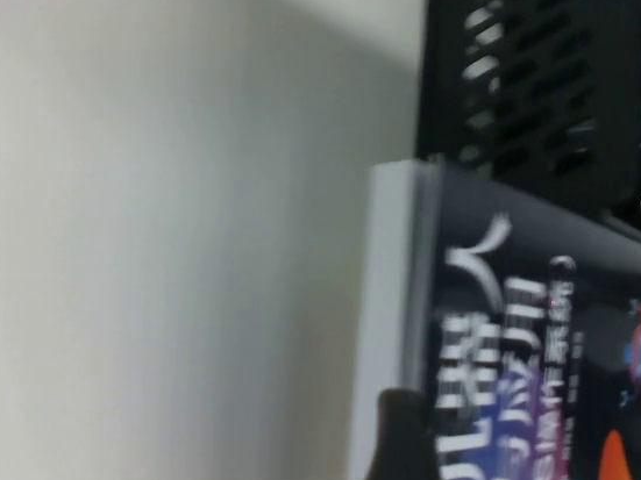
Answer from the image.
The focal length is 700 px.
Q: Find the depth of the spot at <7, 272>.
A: Roughly 8.3 inches.
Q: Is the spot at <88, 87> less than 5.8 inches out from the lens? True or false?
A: False.
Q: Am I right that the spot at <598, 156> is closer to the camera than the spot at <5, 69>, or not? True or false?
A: False.
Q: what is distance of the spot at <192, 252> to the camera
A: Roughly 10.4 inches.
